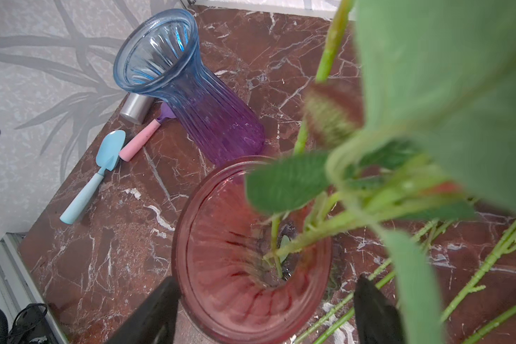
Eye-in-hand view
Quick one: is the thin green stem near (471, 338) leftward of the tool tip? Write 1 for yes and 0 for no. Answer: 0
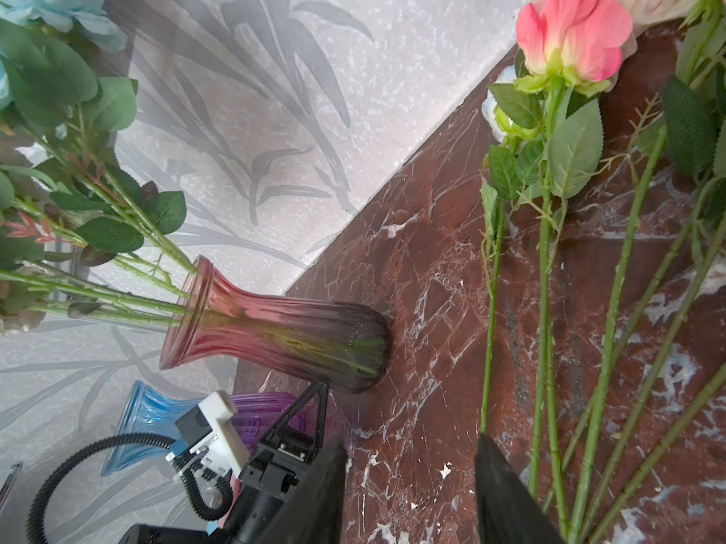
Quick one: is the red vase near (309, 338) leftward of the tool tip? Write 1 for yes and 0 for no. Answer: 1
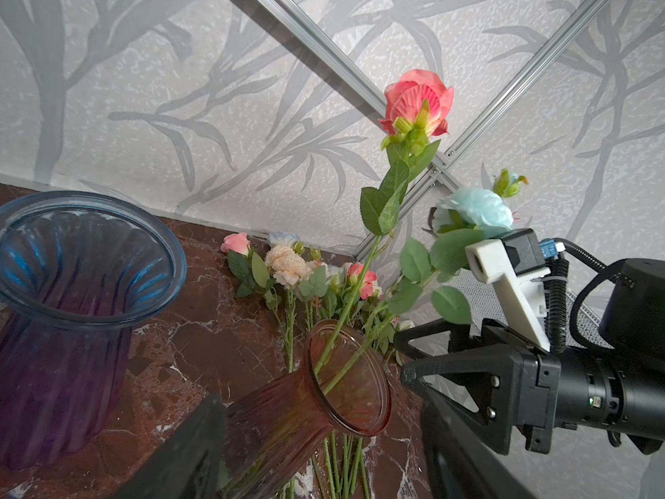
Quick one: is the purple vase near (80, 260) leftward of the tool tip? Write 1 for yes and 0 for no. Answer: 1
